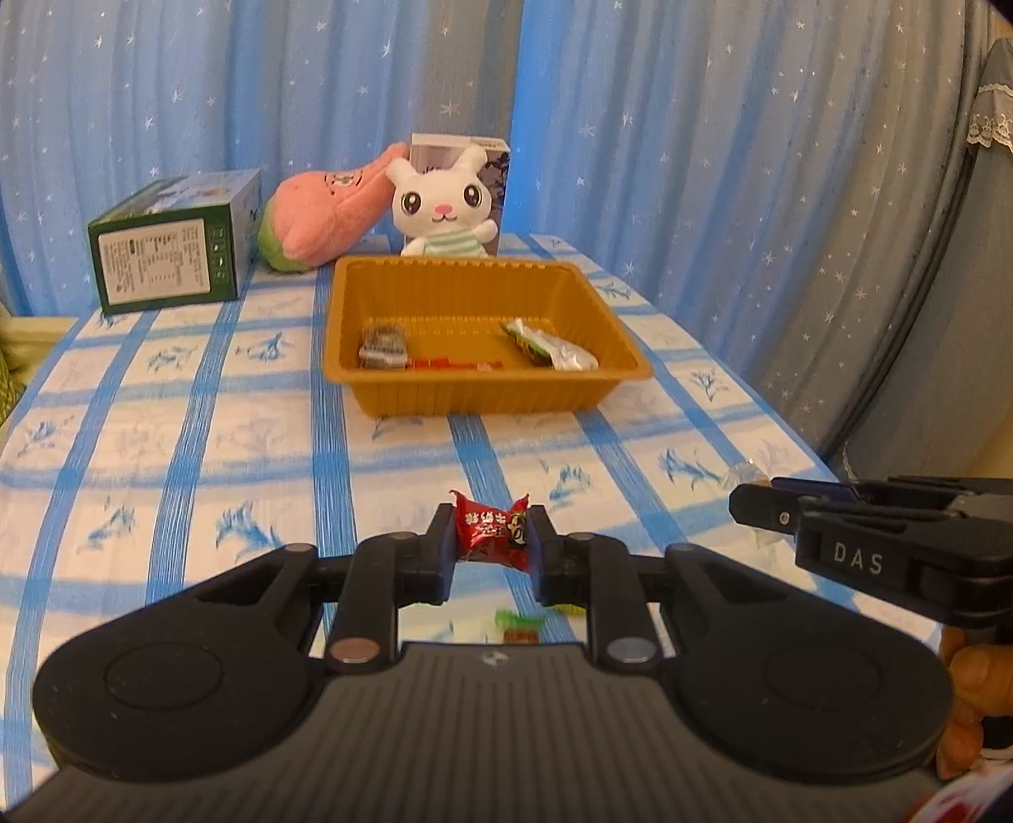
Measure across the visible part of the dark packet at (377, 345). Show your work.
Actual size ~ 4.2 cm
Edges: (360, 345), (407, 347)
Size in the image = sqrt((407 - 360)**2 + (347 - 345)**2) = 47 px
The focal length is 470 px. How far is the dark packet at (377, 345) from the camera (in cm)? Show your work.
Depth = focal length * actual size / size in the image = 470 * 4.2 / 47 = 42.0 cm
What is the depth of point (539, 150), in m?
0.791
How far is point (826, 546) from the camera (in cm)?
12.1
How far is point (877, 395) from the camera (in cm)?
101.9
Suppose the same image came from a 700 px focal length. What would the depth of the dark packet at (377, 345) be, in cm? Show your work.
Depth = focal length * actual size / size in the image = 700 * 4.2 / 47 = 62.6 cm
